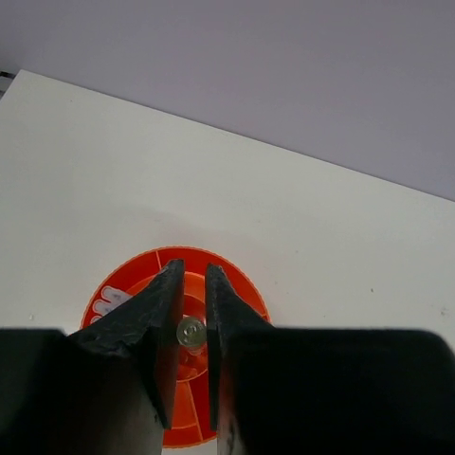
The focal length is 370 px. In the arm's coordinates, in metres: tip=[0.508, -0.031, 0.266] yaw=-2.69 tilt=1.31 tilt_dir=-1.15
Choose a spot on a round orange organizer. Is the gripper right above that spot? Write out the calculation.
Round orange organizer: at (191, 430)
Spot straight below the gripper: (175, 347)
Gap right in the picture ≈ 0.012 m
Gap up in the picture ≈ -0.068 m
Picture right, in the arm's axes = (cos(yaw), sin(yaw)) = (cos(-2.69), sin(-2.69)) = (-0.900, -0.436)
Picture up, in the arm's axes = (-sin(yaw), cos(yaw)) = (0.436, -0.900)
Move = gap right * picture right + gap up * picture up = 0.012 * (-0.900, -0.436) + (-0.068) * (0.436, -0.900) = (-0.040, 0.056) m
Goal = tip + move = (0.508, -0.031) + (-0.040, 0.056) = (0.468, 0.025) m
Length of the move = sqrt((-0.040)^2 + 0.056^2) = 0.069 m
Lined up (within 0.02 m)? 0.069 >= 0.02, so no
